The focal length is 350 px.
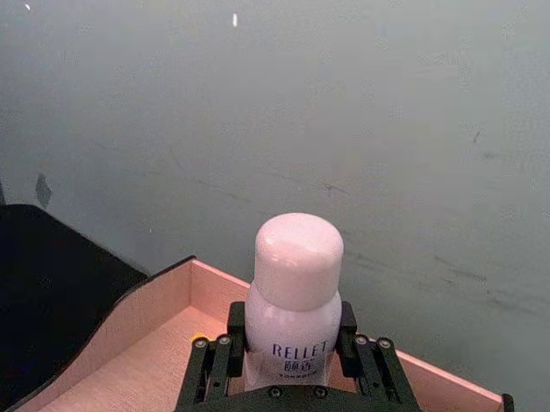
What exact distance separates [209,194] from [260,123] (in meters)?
0.119

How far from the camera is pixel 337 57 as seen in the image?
0.294m

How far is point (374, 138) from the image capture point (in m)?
0.294

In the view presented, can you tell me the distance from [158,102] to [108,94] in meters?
0.110

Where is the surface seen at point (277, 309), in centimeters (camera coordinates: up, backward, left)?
(-3.9, -13.0, -0.1)

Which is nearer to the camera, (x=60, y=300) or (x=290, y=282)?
(x=290, y=282)

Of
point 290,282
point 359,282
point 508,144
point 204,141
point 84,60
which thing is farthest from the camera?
point 84,60

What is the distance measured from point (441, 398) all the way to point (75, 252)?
0.567 meters

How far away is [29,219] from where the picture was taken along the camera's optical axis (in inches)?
26.19

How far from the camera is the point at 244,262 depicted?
42.1 centimetres

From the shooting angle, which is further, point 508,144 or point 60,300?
point 60,300

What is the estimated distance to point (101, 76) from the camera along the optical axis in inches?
19.23

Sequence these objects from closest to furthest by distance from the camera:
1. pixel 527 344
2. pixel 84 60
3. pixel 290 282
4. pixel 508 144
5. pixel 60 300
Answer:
pixel 290 282
pixel 508 144
pixel 527 344
pixel 60 300
pixel 84 60

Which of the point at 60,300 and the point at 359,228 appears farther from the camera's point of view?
the point at 60,300

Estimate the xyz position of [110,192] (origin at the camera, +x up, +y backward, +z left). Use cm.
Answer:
(2.2, -55.2, 26.3)

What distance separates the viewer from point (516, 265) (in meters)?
0.259

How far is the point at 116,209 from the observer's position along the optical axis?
1.820 ft

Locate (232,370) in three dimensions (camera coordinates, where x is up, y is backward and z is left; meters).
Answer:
(-0.064, -0.134, 0.017)

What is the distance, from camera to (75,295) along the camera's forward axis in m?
0.475

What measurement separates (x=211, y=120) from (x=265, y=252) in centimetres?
29.8

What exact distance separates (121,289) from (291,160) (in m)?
0.329

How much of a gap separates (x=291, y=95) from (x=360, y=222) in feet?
0.448

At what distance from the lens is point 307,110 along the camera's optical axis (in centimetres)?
32.3
